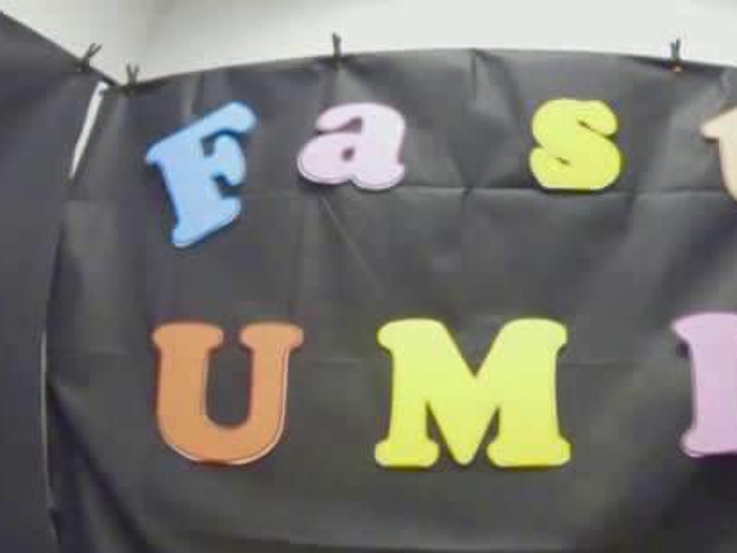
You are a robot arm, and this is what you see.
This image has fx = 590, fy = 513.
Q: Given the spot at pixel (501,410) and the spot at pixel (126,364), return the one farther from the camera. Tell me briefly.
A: Farther: the spot at pixel (126,364)
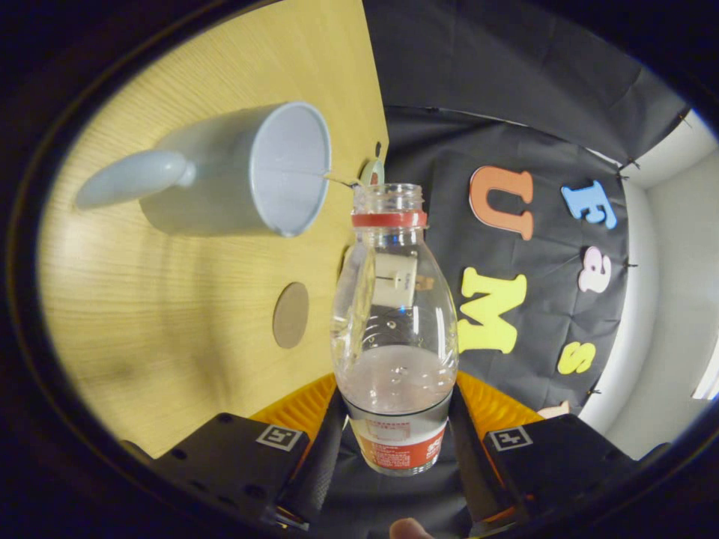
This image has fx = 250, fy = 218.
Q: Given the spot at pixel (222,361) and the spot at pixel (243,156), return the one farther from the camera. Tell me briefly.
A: Farther: the spot at pixel (222,361)
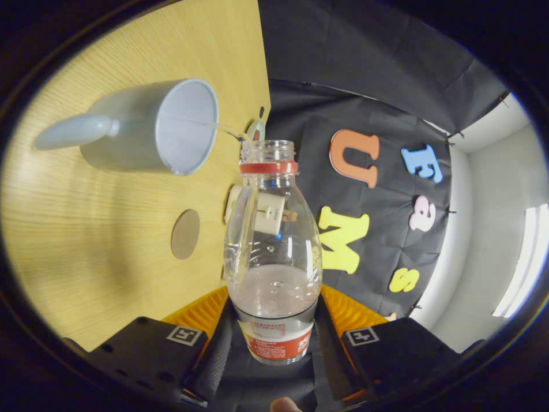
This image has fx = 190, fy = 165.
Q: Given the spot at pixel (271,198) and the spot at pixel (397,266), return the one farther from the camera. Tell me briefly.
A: Farther: the spot at pixel (397,266)
